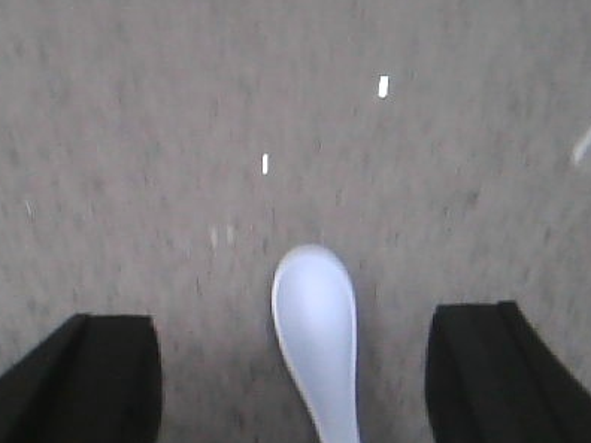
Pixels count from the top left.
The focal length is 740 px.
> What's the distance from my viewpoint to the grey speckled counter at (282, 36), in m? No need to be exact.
0.41
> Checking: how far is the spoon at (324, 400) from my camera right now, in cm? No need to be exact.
31
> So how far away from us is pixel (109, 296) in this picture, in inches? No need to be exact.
13
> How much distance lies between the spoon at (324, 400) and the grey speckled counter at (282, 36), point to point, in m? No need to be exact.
0.20
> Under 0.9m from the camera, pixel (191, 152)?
yes
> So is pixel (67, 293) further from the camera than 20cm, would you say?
yes
